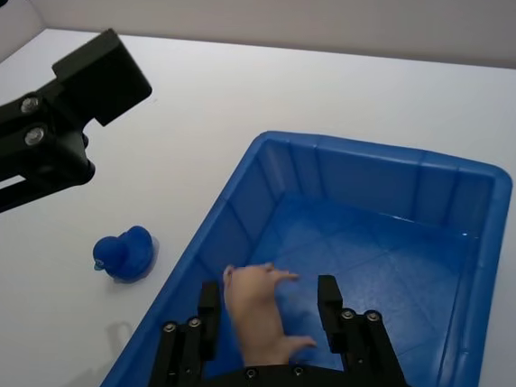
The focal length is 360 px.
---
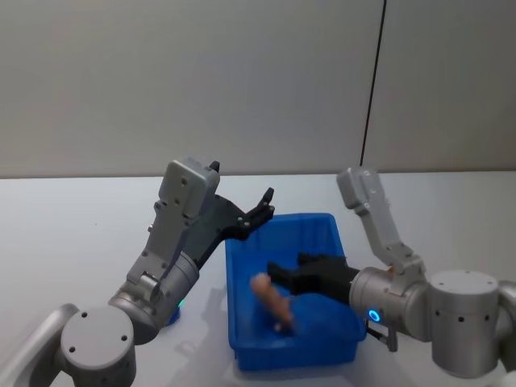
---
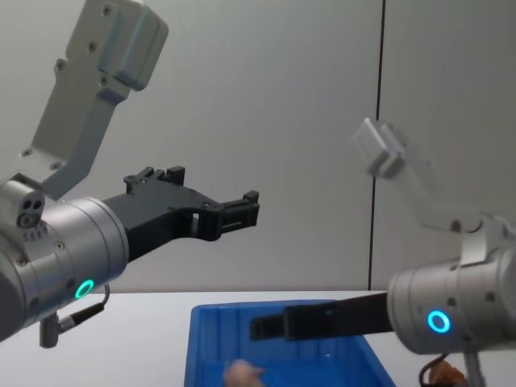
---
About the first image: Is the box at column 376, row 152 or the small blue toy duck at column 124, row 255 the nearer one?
The box.

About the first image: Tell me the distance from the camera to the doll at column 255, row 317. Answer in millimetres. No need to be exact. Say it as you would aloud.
Two hundred twenty-two millimetres.

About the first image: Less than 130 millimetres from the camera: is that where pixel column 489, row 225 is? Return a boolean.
False

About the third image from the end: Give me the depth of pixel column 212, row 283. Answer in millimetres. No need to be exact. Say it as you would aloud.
One hundred sixty-five millimetres.

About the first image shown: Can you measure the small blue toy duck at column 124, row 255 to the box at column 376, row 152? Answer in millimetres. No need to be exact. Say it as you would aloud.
Two hundred twenty-four millimetres.

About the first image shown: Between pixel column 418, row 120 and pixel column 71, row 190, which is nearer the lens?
Pixel column 418, row 120.

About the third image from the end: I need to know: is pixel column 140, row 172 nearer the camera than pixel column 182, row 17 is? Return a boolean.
True

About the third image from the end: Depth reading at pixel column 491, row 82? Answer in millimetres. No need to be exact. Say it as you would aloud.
Three hundred sixty millimetres.

